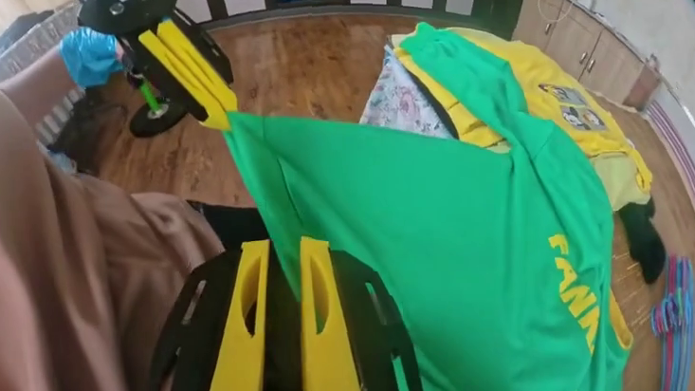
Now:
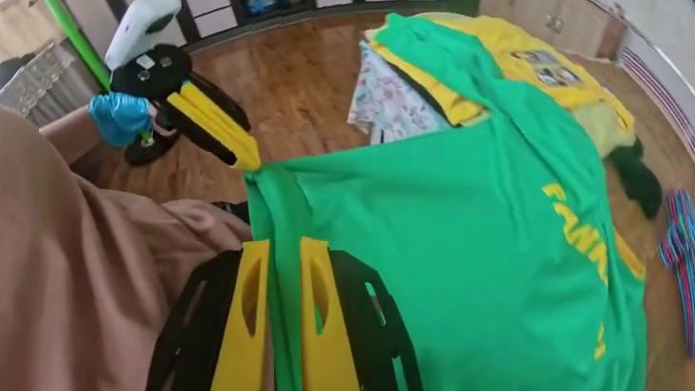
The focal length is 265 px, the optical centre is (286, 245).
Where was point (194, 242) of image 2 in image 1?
[153, 249]
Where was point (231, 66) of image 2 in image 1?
[253, 49]
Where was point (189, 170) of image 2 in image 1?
[191, 148]
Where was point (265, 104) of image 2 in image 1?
[279, 93]
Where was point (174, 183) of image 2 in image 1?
[175, 161]
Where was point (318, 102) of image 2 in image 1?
[333, 100]
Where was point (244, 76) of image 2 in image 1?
[263, 61]
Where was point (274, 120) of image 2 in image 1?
[285, 110]
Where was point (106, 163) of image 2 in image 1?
[110, 129]
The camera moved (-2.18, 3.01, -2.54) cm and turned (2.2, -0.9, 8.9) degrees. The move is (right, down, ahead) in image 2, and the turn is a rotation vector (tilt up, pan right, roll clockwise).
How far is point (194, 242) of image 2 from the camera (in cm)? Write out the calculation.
Same point in image 1: (153, 249)
Lens distortion: too large to triangulate
Estimated depth ≈ 21.7 cm
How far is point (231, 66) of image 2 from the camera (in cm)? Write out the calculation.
Same point in image 1: (253, 49)
Lens distortion: too large to triangulate
Estimated depth ≈ 185.9 cm
